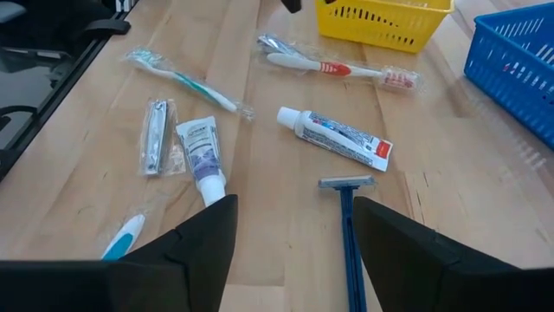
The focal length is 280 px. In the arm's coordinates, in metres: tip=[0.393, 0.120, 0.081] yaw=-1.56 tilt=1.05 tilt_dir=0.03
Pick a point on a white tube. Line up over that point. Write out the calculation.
White tube: pixel (196, 131)
Where the gripper would land: (296, 279)
Offset right in the picture ≈ -0.083 m
Offset up in the picture ≈ 0.121 m
Picture right, in the arm's axes = (cos(yaw), sin(yaw)) = (cos(-1.56), sin(-1.56)) = (0.011, -1.000)
Picture up, in the arm's axes = (-sin(yaw), cos(yaw)) = (1.000, 0.011)
Move = offset right × picture right + offset up × picture up = -0.083 × (0.011, -1.000) + 0.121 × (1.000, 0.011) = (0.120, 0.084) m
New position = tip + move = (0.393, 0.120) + (0.120, 0.084) = (0.513, 0.204) m
Distance to move = √(0.120² + 0.084²) = 0.146 m
Lined up before the move (within 0.02 m)? 0.146 ≥ 0.02, so no
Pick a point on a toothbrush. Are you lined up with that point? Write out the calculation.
Toothbrush: pixel (396, 78)
Where the gripper would land: (296, 279)
Offset right in the picture ≈ 0.111 m
Offset up in the picture ≈ 0.190 m
Picture right, in the arm's axes = (cos(yaw), sin(yaw)) = (cos(-1.56), sin(-1.56)) = (0.011, -1.000)
Picture up, in the arm's axes = (-sin(yaw), cos(yaw)) = (1.000, 0.011)
Move = offset right × picture right + offset up × picture up = 0.111 × (0.011, -1.000) + 0.190 × (1.000, 0.011) = (0.191, -0.109) m
New position = tip + move = (0.393, 0.120) + (0.191, -0.109) = (0.584, 0.011) m
Distance to move = √(0.191² + (-0.109)²) = 0.220 m
Lined up (within 0.02 m)? 0.220 ≥ 0.02, so no
